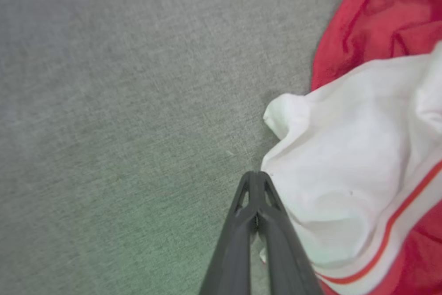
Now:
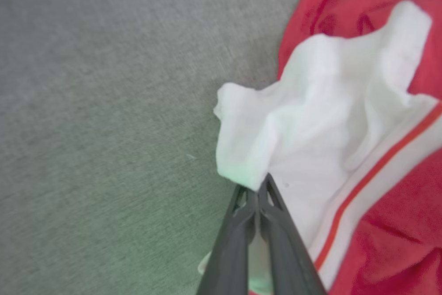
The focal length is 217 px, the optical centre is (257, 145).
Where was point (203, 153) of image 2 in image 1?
[241, 151]
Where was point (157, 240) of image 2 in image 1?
[194, 232]
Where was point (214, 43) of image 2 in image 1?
[255, 50]
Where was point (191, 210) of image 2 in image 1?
[227, 204]
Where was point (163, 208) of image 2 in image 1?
[201, 200]
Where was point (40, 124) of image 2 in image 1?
[94, 115]
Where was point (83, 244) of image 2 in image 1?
[123, 232]
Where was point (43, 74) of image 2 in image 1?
[101, 70]
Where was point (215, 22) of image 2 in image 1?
[257, 32]
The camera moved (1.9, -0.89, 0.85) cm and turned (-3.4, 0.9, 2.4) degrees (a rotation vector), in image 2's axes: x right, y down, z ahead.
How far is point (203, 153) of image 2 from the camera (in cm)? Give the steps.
In image 1: (241, 151)
Lens distortion: small
With the camera's turn undone = (241, 151) rotated by (3.4, -0.9, -2.4) degrees = (238, 139)
Disparity in x = 238 - 203 = 35 px
Pixels from centre = 238 - 257 = -19 px
Depth = (focal length · move right - pixels from centre · move ahead) / disparity = (217 · 1.9 - (-19) · 0.85) / 35 = (412.3 - (-16.15)) / 35 = 428.45 / 35 = 12.2 cm
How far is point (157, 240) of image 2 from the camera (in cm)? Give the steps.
In image 1: (194, 232)
Lens distortion: small
With the camera's turn undone = (194, 232) rotated by (3.4, -0.9, -2.4) degrees = (195, 220)
Disparity in x = 195 - 157 = 38 px
Pixels from centre = 195 - 257 = -62 px
Depth = (focal length · move right - pixels from centre · move ahead) / disparity = (217 · 1.9 - (-62) · 0.85) / 38 = (412.3 - (-52.7)) / 38 = 465 / 38 = 12.2 cm
